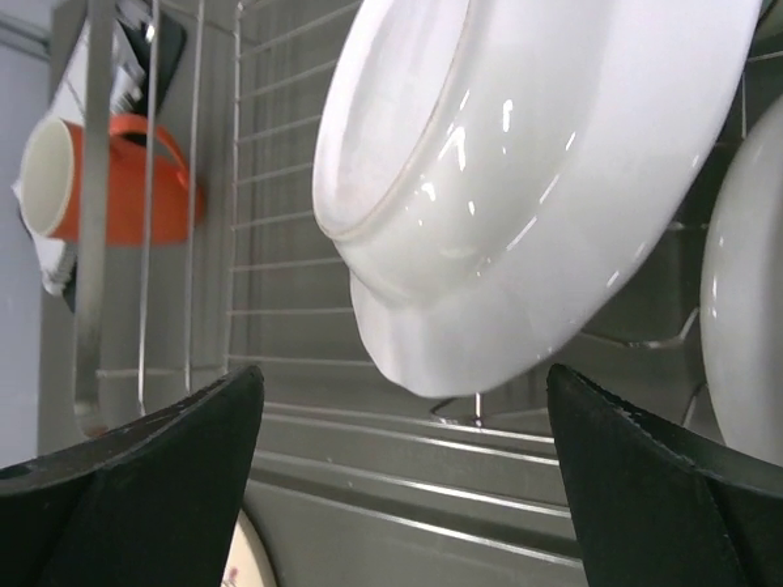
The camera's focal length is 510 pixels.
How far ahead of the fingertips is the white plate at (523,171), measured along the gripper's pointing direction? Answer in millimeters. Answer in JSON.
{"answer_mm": 30}
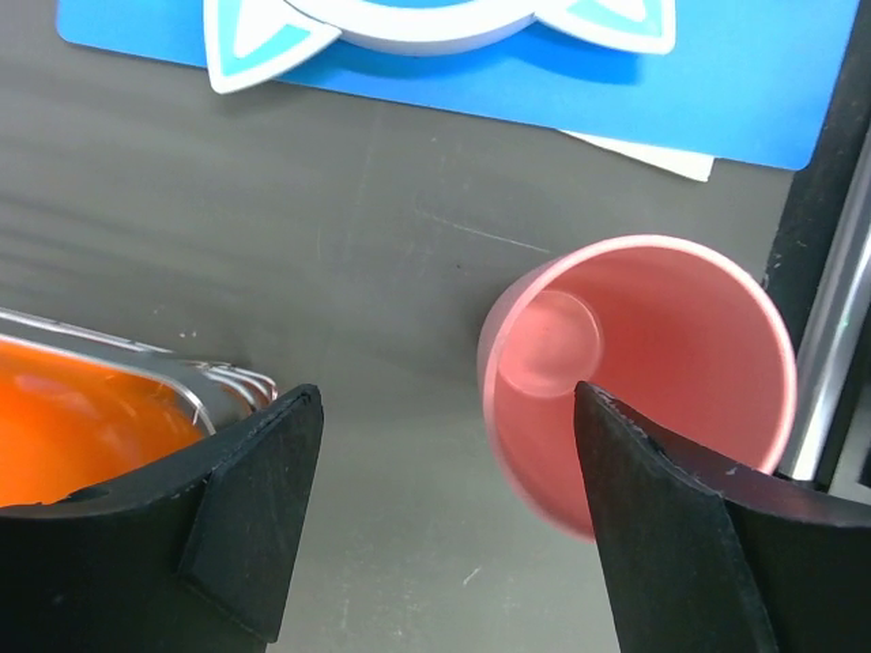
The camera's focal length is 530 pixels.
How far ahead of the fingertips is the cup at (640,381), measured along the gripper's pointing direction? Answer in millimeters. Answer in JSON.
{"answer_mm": 26}
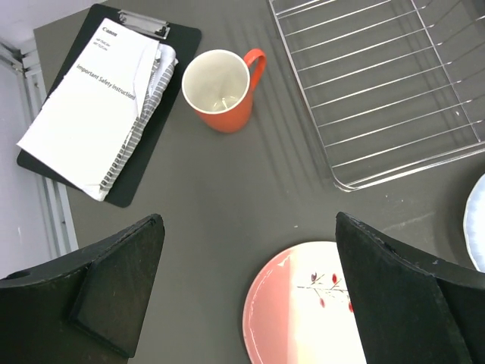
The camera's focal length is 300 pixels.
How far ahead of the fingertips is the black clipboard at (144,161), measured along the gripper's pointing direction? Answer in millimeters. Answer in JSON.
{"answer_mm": 234}
